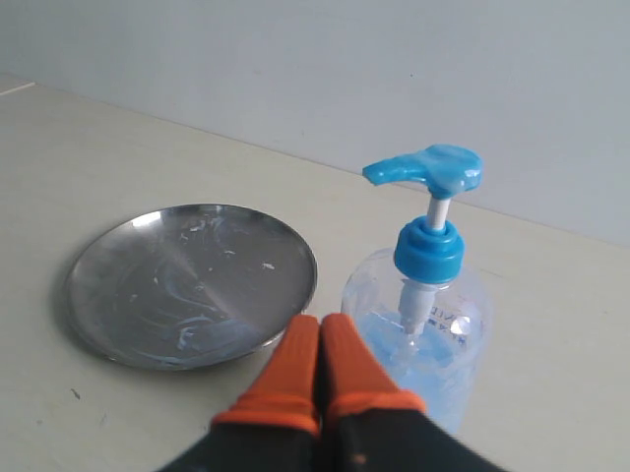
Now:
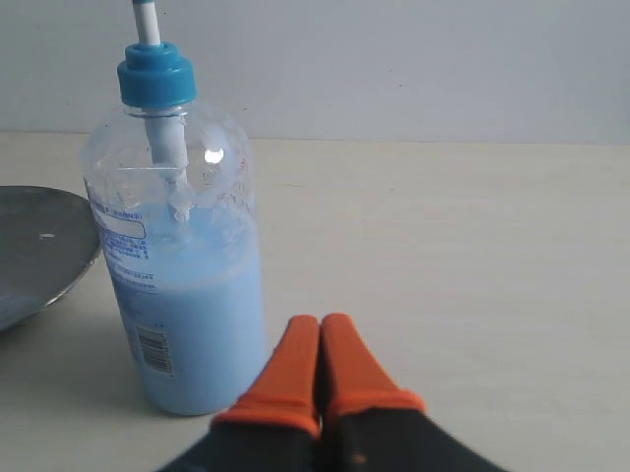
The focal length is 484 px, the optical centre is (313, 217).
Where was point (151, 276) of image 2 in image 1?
hidden
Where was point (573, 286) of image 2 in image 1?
out of view
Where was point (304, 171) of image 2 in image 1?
[507, 257]
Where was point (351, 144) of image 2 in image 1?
[566, 234]
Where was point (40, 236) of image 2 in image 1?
[263, 265]
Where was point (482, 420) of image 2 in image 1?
out of view
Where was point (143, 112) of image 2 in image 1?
[409, 280]
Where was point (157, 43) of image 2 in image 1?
[441, 228]
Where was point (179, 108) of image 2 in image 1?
[440, 285]
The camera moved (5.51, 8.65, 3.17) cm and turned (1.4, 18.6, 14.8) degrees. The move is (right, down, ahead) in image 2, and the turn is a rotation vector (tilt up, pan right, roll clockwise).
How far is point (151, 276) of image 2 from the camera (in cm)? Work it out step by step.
In image 1: hidden, so can't triangulate
Depth by eye ≈ 26.3 cm
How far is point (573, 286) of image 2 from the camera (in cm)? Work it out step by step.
In image 1: out of view, so can't triangulate
Depth by eye ≈ 42.8 cm
